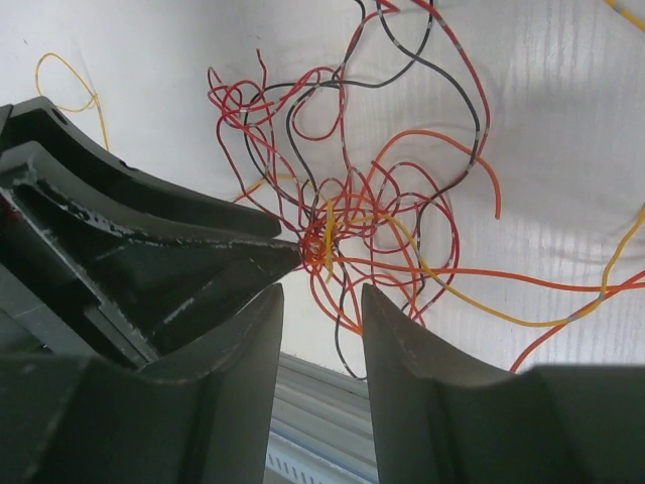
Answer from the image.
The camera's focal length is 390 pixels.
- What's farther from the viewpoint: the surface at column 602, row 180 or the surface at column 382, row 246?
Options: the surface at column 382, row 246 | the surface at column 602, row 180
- the surface at column 382, row 246
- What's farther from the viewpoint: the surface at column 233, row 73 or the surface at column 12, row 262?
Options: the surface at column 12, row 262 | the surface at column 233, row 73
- the surface at column 233, row 73
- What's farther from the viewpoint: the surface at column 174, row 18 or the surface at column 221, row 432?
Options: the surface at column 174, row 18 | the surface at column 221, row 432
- the surface at column 174, row 18
